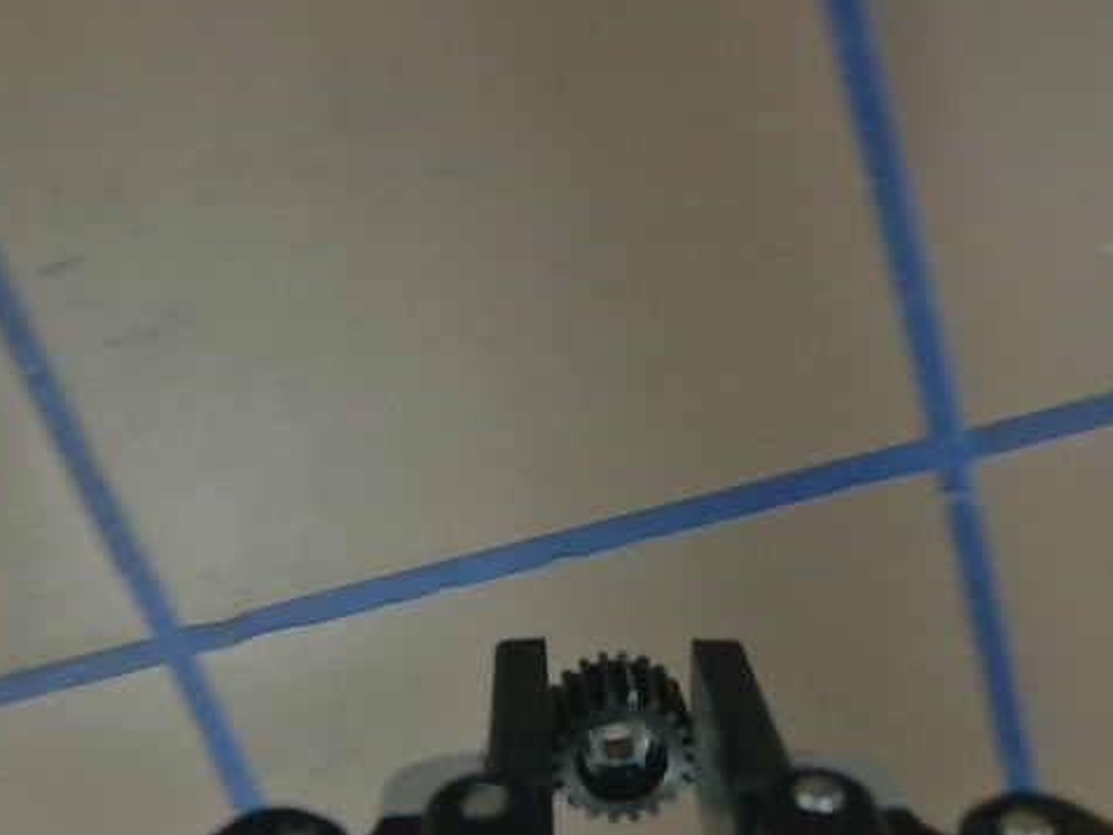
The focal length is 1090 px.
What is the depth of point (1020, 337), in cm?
29.9
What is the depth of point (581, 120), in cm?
28.1
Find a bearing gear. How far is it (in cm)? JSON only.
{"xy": [623, 749], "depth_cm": 14.0}
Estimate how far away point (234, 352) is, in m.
0.30
